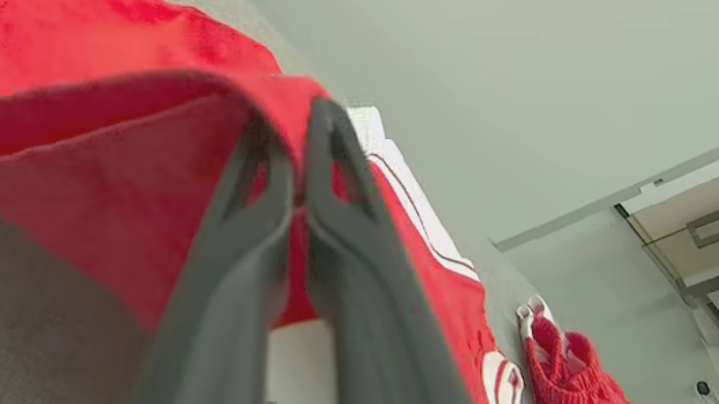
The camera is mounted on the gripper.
What's the camera depth reading for point column 362, row 183? Answer: Depth: 9 centimeters.
What's the z-distance of point column 692, row 333 from the camera? Answer: Point column 692, row 333 sits about 463 centimeters away.
How much more depth does point column 385, row 59 have than point column 53, row 367? Answer: 62 centimeters farther.
Depth-wise, which is further back, point column 283, row 176 or point column 540, row 48? Answer: Point column 540, row 48 sits farther back.
distance camera point column 617, row 96 Answer: About 88 centimeters.
Can you measure point column 617, row 96 to point column 362, row 183? Answer: Just about 87 centimeters.
Point column 385, row 59 and point column 692, row 333: distance? Answer: 443 centimeters
How far from point column 283, row 176 is point column 540, row 48? Answer: Somewhere around 79 centimeters.
